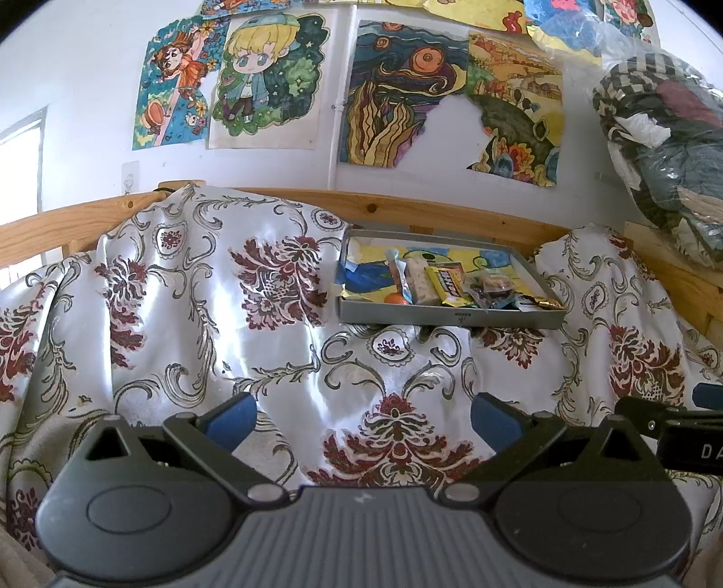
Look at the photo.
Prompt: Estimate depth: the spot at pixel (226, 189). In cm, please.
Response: 53.1 cm.

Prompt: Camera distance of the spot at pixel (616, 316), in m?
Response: 0.420 m.

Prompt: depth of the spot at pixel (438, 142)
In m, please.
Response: 0.670 m.

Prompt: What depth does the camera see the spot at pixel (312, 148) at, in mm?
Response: 674 mm.

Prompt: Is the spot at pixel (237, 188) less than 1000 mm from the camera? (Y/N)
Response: Y.

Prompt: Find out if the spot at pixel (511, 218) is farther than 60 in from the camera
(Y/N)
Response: N.

